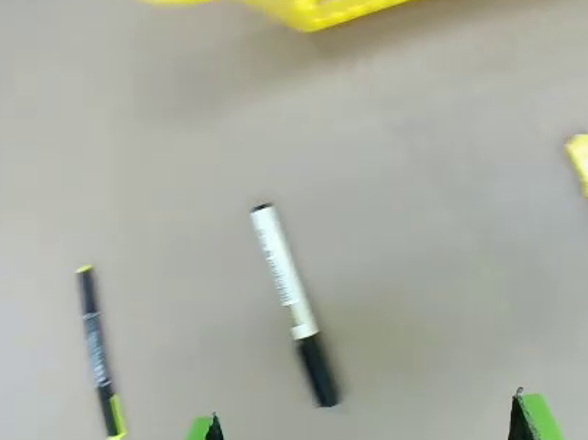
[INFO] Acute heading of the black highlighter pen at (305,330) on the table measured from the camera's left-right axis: 70°
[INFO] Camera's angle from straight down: 11°
